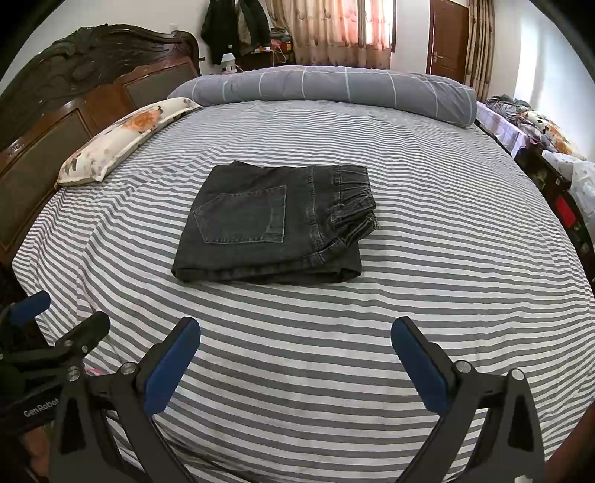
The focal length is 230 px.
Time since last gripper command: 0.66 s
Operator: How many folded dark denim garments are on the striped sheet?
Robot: There is one.
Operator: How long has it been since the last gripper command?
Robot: 0.66 s
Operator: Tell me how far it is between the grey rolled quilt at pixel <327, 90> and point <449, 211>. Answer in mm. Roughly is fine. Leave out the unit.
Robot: 763
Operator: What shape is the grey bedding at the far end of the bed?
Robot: a long cylinder
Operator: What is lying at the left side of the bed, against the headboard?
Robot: a pillow
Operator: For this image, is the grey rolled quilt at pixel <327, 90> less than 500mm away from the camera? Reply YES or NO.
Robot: NO
